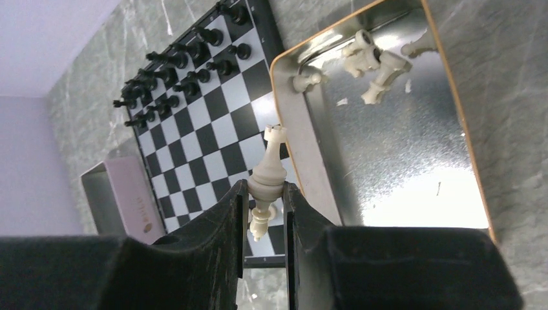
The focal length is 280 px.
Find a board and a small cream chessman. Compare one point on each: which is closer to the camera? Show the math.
Board: at (202, 144), depth ≈ 33.6 cm
Small cream chessman: at (267, 179), depth ≈ 14.0 cm
Comparison: 14.0 < 33.6
Closer to the camera: small cream chessman
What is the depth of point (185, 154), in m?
0.359
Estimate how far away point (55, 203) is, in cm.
64.6
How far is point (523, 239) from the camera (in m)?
0.190
